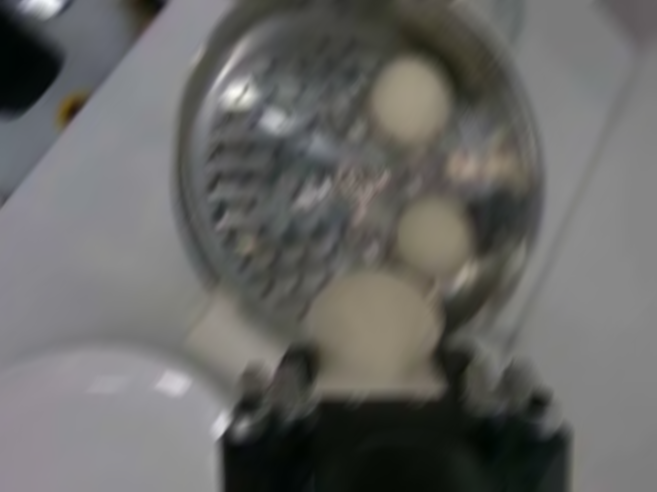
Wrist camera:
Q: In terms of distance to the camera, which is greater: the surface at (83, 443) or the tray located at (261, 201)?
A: The surface at (83, 443).
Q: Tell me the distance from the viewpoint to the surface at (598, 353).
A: 62.0cm.
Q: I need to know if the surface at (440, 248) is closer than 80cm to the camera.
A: Yes.
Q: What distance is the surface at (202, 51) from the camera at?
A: 28.9cm.
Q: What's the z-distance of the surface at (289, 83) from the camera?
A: 37.8cm.
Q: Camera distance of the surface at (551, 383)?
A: 60.3cm.
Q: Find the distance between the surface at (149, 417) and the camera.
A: 46.0cm.
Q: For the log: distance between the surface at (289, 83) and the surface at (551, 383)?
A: 53.1cm.
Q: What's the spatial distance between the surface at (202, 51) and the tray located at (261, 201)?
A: 12.0cm.
